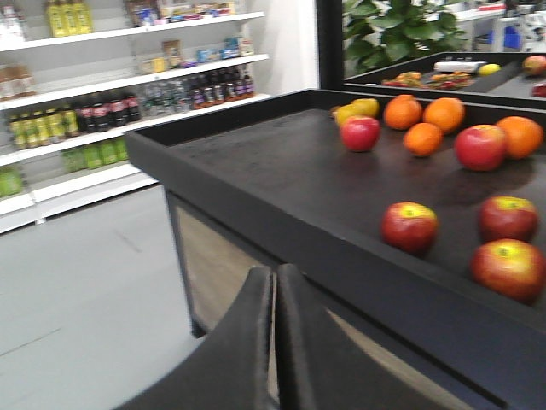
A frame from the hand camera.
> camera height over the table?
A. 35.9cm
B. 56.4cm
A.
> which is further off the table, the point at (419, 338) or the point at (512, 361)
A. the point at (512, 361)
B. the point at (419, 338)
A.
